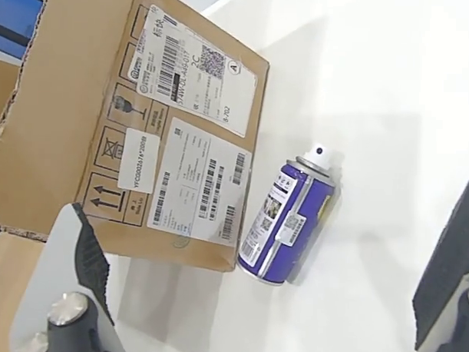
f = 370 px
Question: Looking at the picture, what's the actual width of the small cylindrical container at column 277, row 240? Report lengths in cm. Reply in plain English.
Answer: Width-wise, the small cylindrical container at column 277, row 240 comes in at 4.5 centimetres.

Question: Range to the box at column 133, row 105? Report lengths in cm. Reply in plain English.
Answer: The estimated depth of the box at column 133, row 105 from the camera is 30.4 centimetres.

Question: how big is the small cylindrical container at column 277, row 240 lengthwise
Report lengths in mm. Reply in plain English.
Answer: The estimate for the length of the small cylindrical container at column 277, row 240 is 111 millimetres.

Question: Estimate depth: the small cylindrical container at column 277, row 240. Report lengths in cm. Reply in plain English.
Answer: From where the picture was taken, the small cylindrical container at column 277, row 240 is about 28.2 centimetres away.

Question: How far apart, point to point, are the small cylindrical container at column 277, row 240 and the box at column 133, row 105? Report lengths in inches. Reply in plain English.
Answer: The actual distance between the small cylindrical container at column 277, row 240 and the box at column 133, row 105 is close to 6.3 inches.

